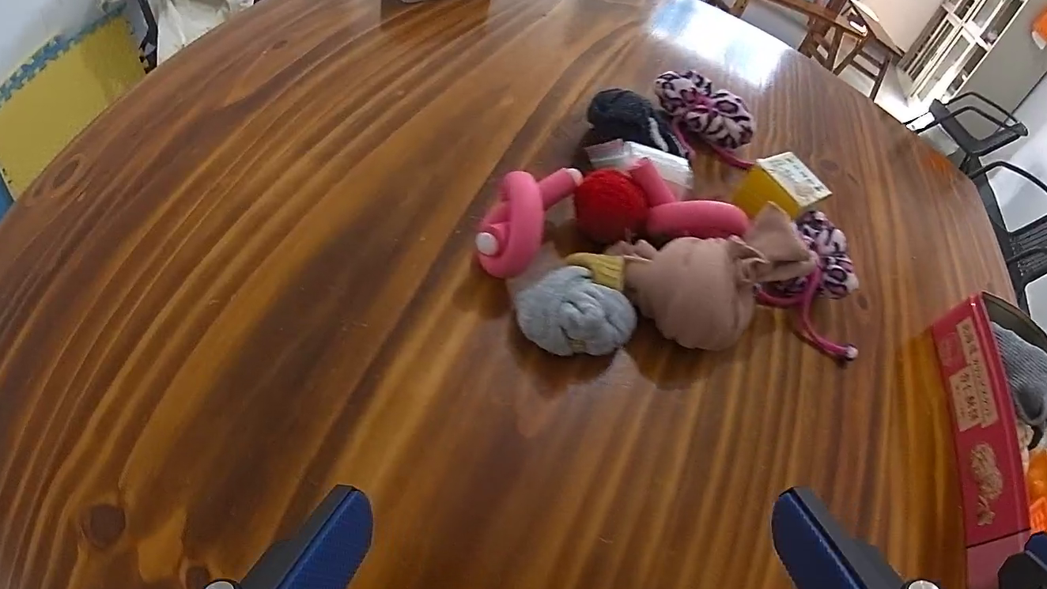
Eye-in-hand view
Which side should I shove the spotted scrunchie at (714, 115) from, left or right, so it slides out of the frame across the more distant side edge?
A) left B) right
B)
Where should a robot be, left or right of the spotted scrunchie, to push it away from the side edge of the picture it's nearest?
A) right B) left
A)
